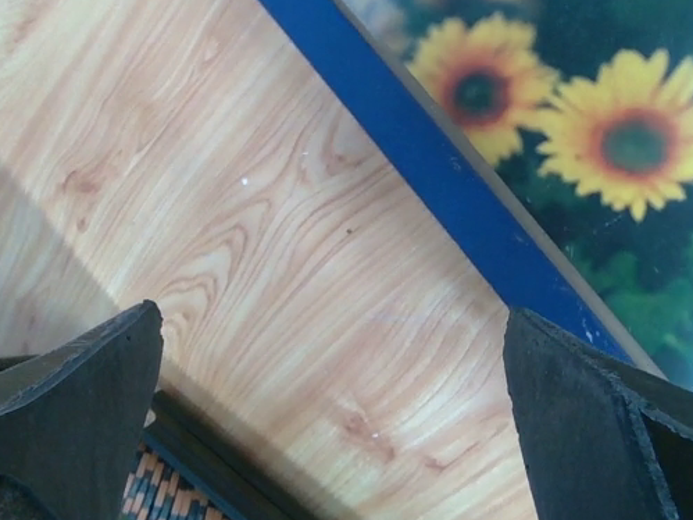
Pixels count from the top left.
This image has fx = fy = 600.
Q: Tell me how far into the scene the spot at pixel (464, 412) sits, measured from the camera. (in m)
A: Around 0.235 metres.
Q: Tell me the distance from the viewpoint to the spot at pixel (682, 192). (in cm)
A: Approximately 17.6 centimetres.
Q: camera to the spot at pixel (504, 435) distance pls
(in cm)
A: 23.0 centimetres.
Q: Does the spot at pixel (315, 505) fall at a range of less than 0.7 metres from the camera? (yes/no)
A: yes
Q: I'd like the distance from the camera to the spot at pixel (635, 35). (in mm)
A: Depth: 172 millimetres.
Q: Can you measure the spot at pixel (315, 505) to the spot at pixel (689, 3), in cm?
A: Roughly 24.1 centimetres in a straight line.
